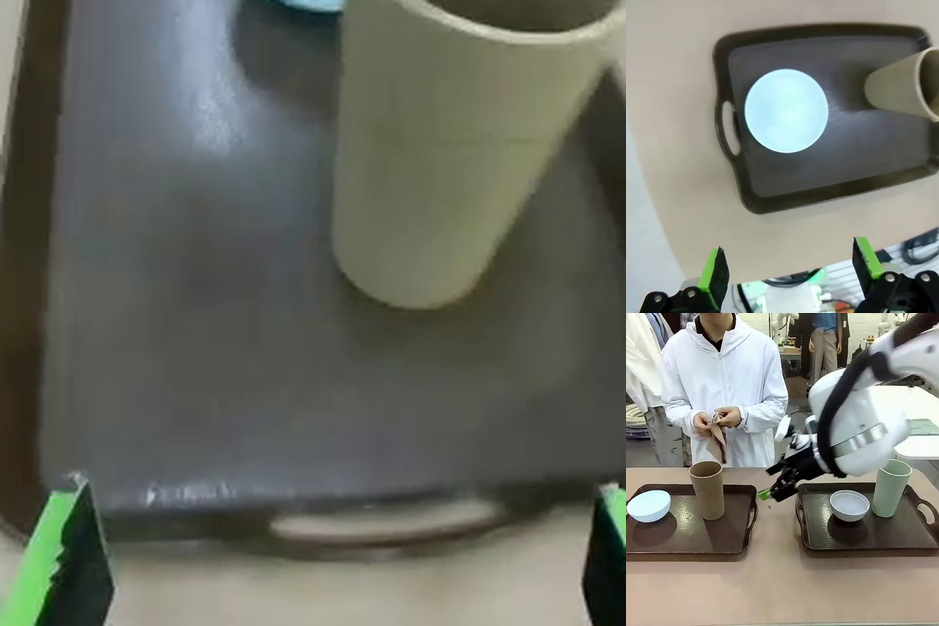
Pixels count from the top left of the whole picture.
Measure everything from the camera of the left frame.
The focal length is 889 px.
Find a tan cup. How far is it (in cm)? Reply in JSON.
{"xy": [472, 84], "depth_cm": 23.6}
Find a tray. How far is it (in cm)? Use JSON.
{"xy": [178, 281], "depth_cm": 35.6}
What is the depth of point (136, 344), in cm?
33.9
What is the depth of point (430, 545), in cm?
30.6
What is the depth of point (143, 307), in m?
0.348
